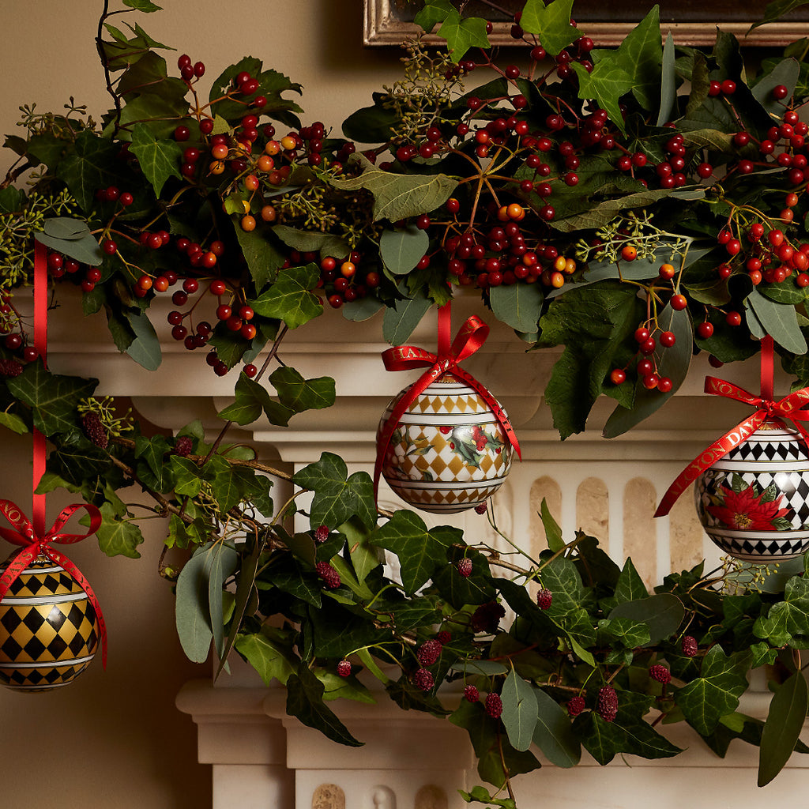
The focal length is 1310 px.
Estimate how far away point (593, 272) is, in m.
0.76
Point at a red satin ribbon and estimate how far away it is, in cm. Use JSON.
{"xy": [43, 351], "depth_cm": 79.7}
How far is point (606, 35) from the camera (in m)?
0.88
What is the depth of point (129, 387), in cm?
85.7
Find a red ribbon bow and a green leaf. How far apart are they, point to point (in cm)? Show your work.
Red ribbon bow: at (434, 373), depth ≈ 78.6 cm
Green leaf: at (665, 367), depth ≈ 76.3 cm
Offset in the image plane ≈ 13.5 cm
Depth offset = 78.6 − 76.3 = 2.3 cm
Distance = √(offset in the image plane² + depth offset²) = √(13.5² + 2.3²) = 13.7 cm
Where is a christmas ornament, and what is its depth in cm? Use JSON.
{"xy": [443, 427], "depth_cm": 76.7}
